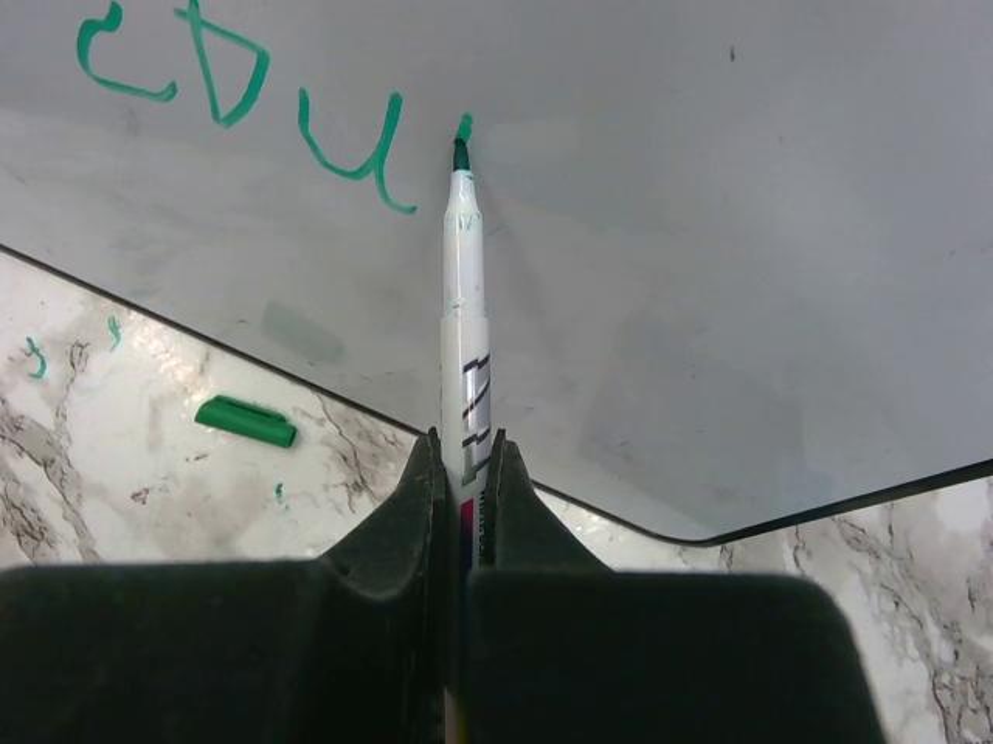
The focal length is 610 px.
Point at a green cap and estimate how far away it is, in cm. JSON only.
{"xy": [228, 414], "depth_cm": 26.6}
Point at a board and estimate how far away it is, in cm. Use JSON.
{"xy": [736, 192], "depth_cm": 11.2}
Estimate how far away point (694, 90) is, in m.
0.10
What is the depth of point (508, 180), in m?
0.13
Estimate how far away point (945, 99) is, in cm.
8.6
